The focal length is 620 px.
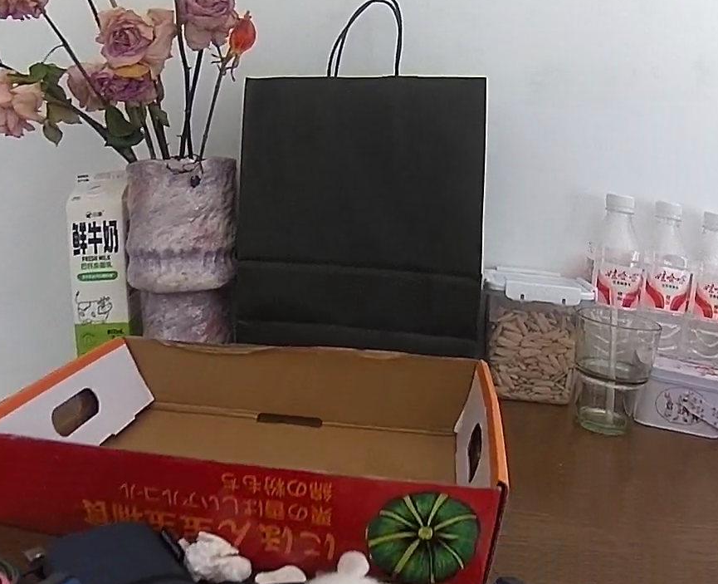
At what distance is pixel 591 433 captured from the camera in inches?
21.12

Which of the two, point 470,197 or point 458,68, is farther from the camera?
point 458,68

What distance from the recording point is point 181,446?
46.3cm

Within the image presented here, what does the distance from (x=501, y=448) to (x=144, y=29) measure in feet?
1.522

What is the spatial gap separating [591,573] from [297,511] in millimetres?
181

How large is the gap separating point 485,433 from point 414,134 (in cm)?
31.9

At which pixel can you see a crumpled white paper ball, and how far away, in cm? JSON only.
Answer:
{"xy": [215, 555], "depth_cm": 28.6}

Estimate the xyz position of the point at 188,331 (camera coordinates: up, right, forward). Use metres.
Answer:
(-0.041, -0.187, 0.661)

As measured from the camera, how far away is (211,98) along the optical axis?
2.294ft

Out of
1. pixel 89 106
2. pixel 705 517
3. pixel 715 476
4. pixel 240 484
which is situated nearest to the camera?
pixel 240 484

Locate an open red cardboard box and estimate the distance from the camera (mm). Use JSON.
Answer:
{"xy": [202, 499], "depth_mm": 301}

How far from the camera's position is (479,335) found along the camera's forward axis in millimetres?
606

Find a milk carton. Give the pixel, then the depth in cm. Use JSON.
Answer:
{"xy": [100, 267], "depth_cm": 67.3}

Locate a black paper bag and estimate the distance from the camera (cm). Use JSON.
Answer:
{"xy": [359, 208], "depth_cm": 60.8}

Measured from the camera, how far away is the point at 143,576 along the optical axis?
249mm

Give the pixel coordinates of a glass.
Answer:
(614, 371)

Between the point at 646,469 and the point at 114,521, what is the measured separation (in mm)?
415

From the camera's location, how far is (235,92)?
27.83 inches

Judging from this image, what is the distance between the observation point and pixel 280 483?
0.293 m

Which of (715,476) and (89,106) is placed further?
(89,106)

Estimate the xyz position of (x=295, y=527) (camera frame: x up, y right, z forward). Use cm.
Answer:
(-11.9, -3.2, 29.8)

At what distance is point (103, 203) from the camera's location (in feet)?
2.180
